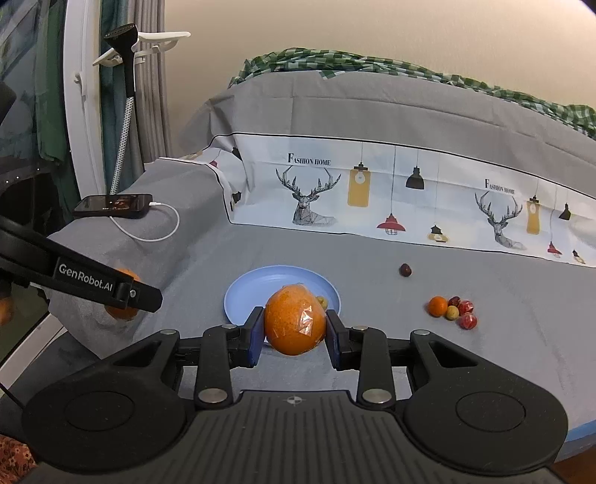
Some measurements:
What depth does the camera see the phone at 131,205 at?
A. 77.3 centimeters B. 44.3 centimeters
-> B
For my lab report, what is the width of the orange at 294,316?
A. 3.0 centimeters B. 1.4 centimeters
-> A
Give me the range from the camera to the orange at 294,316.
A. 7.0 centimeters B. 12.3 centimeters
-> B
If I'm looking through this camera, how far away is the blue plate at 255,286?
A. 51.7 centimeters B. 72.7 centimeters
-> A
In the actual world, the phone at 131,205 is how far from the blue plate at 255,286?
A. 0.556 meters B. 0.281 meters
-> B
